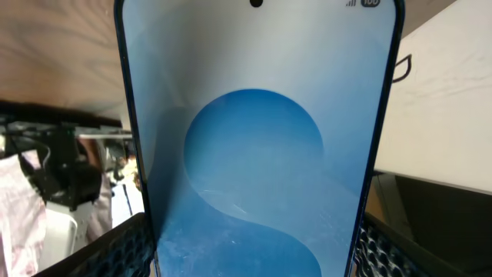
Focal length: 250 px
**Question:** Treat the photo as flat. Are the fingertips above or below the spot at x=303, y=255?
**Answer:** above

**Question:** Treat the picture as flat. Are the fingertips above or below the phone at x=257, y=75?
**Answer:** below

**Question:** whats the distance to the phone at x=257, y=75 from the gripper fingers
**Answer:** 58 millimeters

